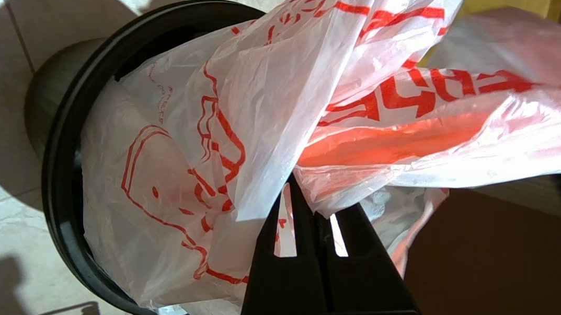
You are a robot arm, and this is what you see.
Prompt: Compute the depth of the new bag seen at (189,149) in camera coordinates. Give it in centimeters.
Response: 13.5

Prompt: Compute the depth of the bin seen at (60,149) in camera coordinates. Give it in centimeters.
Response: 18.3

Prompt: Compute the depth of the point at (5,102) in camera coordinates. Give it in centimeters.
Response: 37.4

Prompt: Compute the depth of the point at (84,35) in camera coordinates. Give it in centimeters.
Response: 41.7

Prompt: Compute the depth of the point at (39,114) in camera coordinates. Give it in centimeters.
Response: 33.1

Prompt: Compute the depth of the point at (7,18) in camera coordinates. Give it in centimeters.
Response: 36.0

